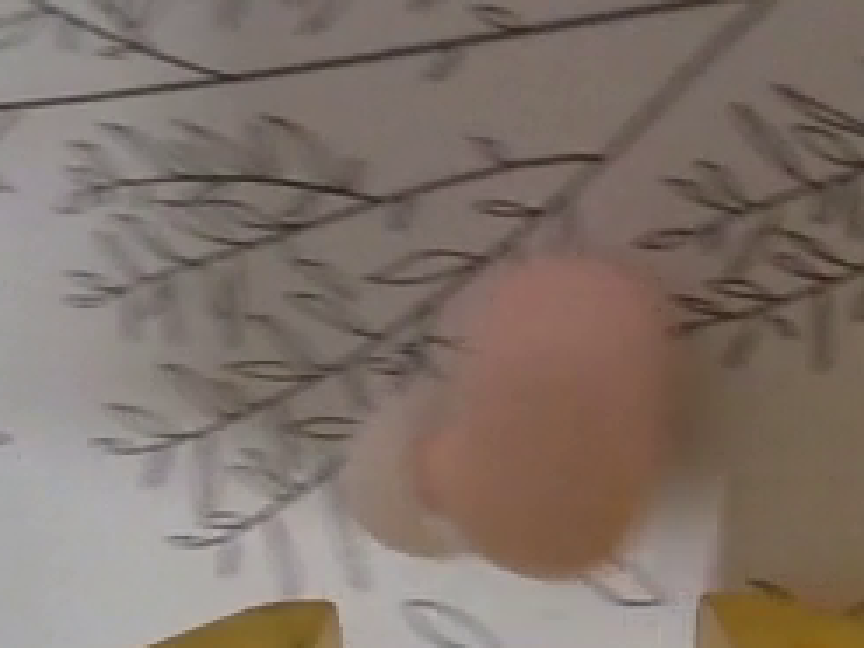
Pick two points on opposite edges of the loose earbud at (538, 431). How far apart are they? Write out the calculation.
Actual span ≈ 1.8 cm
Endpoints: (451, 359), (637, 513)
Span in pixels = √((637 - 451)² + (513 - 359)²) = 241 px
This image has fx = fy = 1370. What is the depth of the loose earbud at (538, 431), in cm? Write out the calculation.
Distance from the camera = focal length × actual span / span in pixels = 1370 × 1.8 / 241 = 10.2 cm
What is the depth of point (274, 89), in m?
0.10
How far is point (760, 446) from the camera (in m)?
0.09
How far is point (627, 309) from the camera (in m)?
0.10
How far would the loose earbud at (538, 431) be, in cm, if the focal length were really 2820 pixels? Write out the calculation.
Distance from the camera = focal length × actual span / span in pixels = 2820 × 1.8 / 241 = 21.1 cm
